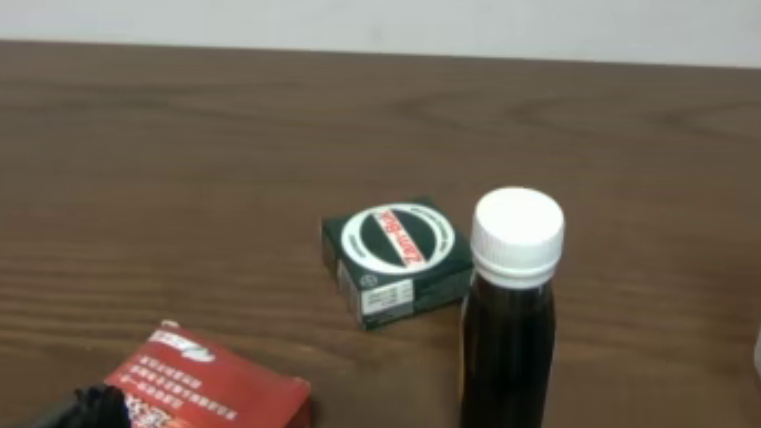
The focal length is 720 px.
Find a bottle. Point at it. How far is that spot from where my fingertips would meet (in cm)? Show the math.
Where the fingertips would meet: pixel (450, 418), depth ≈ 9.5 cm
Bottle: pixel (520, 225), depth ≈ 22.9 cm
Forward = object depth - fingertip depth = 22.9 - 9.5 = 13.4 cm
Right of the fingertips ≈ 2.1 cm
Down from the fingertips ≈ -1.4 cm
Distance = √(forward² + right² + down²) = √(13.4² + 2.1² + (-1.4)²) = 13.6 cm
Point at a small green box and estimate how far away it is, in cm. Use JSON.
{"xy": [396, 249], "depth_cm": 35.0}
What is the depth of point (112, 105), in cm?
52.2
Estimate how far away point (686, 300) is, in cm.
36.9
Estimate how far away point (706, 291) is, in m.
0.38
